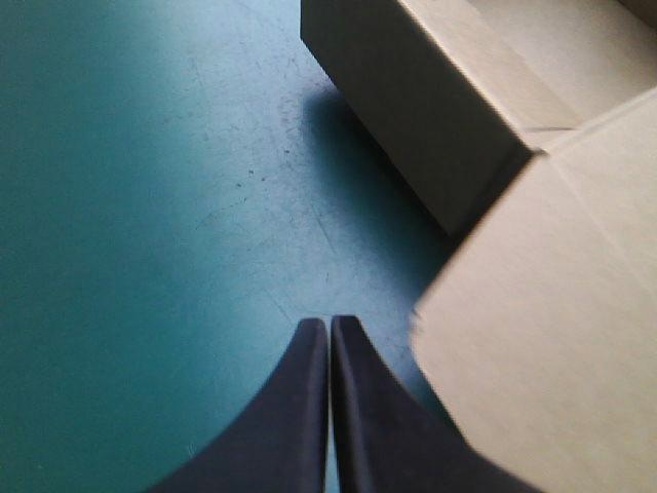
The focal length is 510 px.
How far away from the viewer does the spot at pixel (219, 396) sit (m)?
0.259 m
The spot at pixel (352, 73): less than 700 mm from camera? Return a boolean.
true
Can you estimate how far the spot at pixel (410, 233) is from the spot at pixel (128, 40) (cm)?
26.8 cm
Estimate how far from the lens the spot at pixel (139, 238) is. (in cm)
30.7 cm
